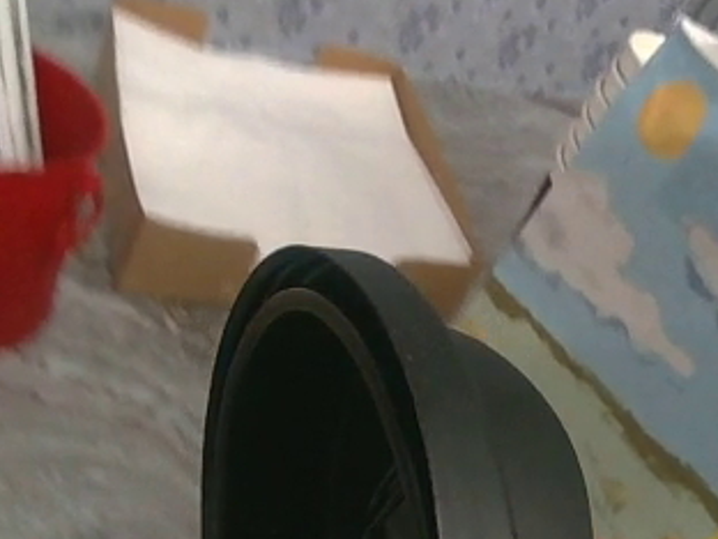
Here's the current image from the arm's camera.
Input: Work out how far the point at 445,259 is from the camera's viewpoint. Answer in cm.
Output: 53.8 centimetres
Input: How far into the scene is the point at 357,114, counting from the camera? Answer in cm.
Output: 64.2 centimetres
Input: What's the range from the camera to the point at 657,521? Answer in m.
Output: 0.372 metres
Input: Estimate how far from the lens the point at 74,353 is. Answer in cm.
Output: 46.0 centimetres
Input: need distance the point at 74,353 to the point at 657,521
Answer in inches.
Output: 11.4 inches
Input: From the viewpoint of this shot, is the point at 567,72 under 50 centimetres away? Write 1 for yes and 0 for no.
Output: 0
